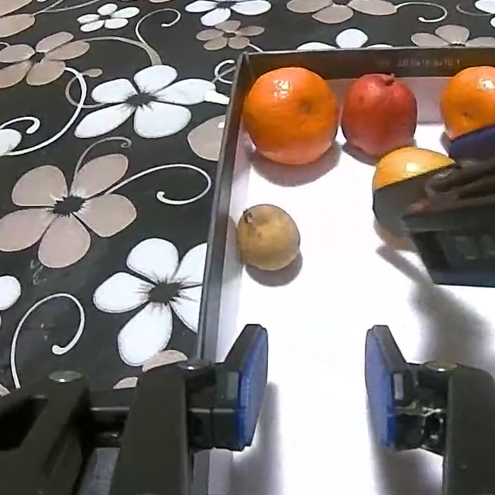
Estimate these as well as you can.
(1) Find the depth of the red apple. Report lengths in cm.
Solution: 24.4 cm
(2) For a 2 cm opening, is the red apple narrow enough?
Solution: nope
